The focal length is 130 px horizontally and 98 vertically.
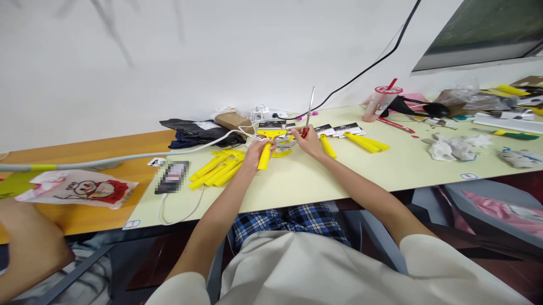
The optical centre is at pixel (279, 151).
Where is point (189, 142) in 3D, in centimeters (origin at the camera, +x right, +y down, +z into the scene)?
(-40.4, -5.2, 60.2)

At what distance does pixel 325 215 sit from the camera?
0.509 m

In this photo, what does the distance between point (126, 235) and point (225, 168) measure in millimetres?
674

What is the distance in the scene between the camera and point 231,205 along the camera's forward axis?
1.168 feet

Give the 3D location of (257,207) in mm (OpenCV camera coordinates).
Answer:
(-64, 214, 385)

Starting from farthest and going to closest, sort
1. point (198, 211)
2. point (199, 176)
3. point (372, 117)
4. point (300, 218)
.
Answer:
point (372, 117) → point (300, 218) → point (199, 176) → point (198, 211)

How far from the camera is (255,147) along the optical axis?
416 mm

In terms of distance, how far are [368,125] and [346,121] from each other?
0.093 metres

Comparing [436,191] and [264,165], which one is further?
[436,191]

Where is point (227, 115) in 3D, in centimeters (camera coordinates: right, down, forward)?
(-24.0, -21.8, 61.5)

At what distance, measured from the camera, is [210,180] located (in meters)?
0.453

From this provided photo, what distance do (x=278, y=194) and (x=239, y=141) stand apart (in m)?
0.348

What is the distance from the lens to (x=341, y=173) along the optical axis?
0.389 m

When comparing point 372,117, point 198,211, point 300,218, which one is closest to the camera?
point 198,211

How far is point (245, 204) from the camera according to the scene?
0.390 meters

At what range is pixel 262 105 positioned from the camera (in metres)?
0.635

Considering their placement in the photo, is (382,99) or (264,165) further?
(382,99)

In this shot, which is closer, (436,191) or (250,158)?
(250,158)

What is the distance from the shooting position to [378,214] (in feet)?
1.075

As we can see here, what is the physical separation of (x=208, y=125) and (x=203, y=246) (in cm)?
55.4

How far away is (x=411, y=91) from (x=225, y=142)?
3.174 feet

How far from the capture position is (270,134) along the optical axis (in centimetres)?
45.3

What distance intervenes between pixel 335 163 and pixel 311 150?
0.087m
